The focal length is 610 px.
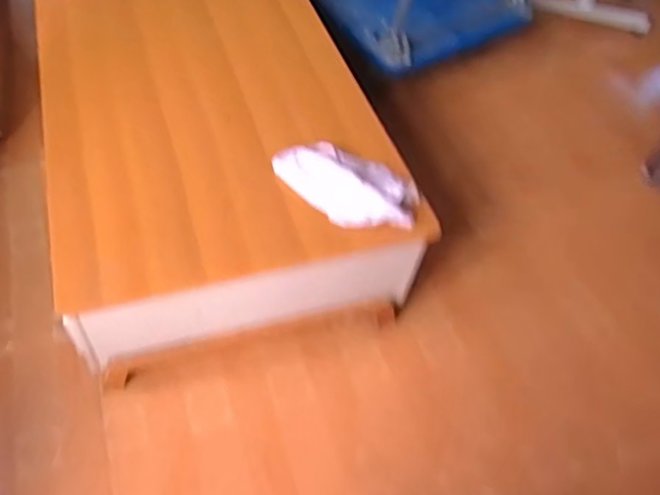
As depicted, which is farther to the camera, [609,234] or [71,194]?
[609,234]

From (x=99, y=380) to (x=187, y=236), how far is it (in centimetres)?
42.0

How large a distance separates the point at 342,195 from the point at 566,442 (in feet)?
2.371

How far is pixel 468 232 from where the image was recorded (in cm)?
174.0

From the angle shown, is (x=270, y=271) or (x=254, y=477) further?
(x=254, y=477)

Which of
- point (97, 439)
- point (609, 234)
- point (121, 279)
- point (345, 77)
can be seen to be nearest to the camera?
point (121, 279)

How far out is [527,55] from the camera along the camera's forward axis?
2250 millimetres

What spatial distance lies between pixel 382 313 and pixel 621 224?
822 mm

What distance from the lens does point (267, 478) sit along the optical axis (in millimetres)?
1398

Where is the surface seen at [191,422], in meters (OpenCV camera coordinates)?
(-0.321, 0.388, 1.415)

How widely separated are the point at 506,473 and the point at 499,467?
16 millimetres

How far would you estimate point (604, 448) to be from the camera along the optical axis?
5.031 ft

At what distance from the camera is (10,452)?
133.6 cm

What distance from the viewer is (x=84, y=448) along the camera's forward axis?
4.407 ft

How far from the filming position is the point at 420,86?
6.740 ft

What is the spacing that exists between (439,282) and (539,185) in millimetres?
554

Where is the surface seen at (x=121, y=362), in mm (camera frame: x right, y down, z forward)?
(-477, 259, 1381)

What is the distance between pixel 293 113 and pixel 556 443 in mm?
914

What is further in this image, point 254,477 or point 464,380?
point 464,380

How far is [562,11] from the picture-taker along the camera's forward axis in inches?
90.00

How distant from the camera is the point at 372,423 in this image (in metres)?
1.489

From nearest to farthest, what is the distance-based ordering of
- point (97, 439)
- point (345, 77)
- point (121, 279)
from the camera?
point (121, 279)
point (97, 439)
point (345, 77)

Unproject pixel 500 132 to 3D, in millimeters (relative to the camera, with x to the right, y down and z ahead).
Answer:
(533, -387, 2091)
